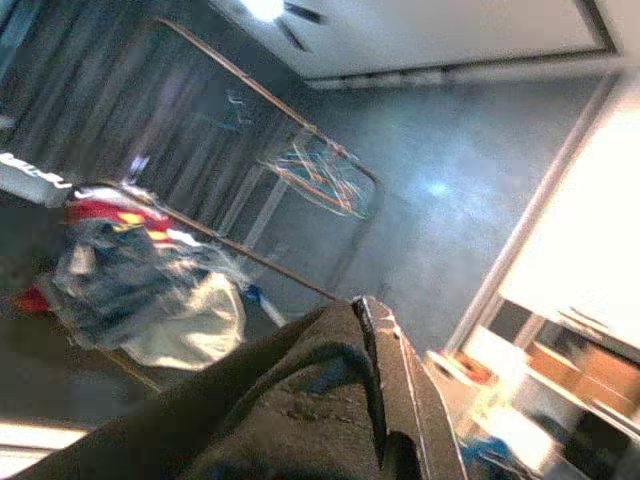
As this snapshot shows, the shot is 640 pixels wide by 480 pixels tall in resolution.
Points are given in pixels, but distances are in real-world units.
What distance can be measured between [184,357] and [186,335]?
5.4 cm

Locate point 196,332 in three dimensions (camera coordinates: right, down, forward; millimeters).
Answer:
(-323, 241, 1032)

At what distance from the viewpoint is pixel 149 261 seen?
36.37 inches

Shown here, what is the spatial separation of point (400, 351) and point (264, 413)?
0.030 m

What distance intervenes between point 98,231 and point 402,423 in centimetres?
102.6

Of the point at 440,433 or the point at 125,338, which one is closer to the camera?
the point at 440,433

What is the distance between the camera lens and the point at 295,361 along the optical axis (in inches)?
3.05

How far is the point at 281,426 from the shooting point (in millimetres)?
65

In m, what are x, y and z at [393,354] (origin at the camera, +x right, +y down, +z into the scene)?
(0.014, 0.023, 0.079)

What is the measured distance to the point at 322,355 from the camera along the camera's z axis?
0.077m

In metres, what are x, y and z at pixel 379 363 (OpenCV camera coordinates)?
(0.011, 0.024, 0.076)

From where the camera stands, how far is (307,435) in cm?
6.4

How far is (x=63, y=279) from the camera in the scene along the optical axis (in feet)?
2.812

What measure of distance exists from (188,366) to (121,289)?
261 millimetres

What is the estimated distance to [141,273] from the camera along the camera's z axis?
907 millimetres

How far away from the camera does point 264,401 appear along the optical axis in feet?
0.231

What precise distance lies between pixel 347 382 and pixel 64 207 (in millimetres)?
965

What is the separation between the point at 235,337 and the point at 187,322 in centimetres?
12.9

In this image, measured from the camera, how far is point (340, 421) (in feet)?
0.218
